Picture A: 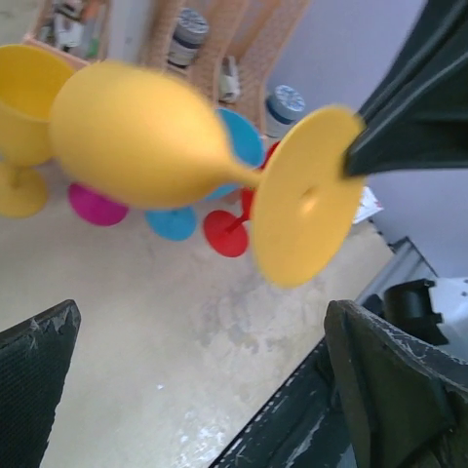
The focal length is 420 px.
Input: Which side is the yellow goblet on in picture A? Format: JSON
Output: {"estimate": "left"}
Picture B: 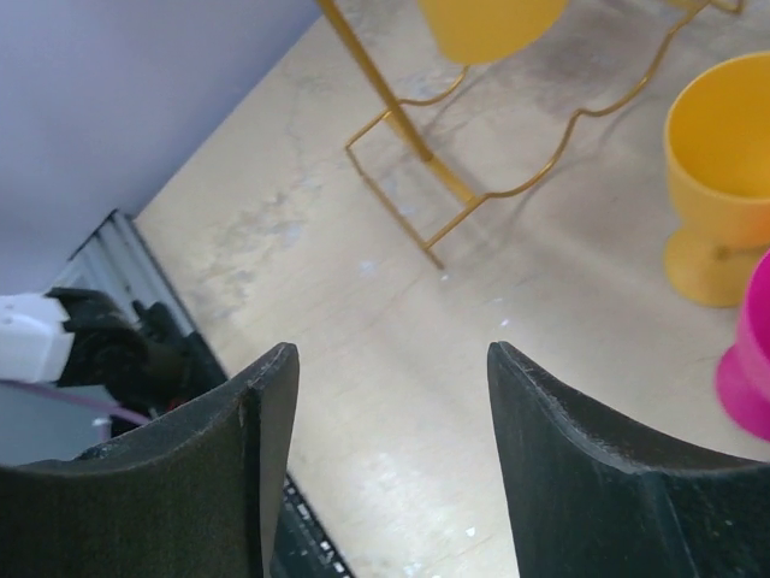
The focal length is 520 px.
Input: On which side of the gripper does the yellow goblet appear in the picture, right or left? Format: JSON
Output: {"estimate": "right"}
